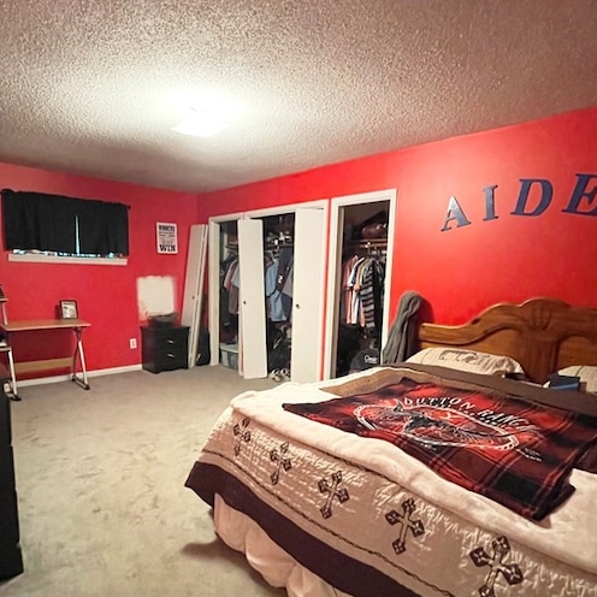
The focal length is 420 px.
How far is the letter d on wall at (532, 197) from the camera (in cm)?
280.5
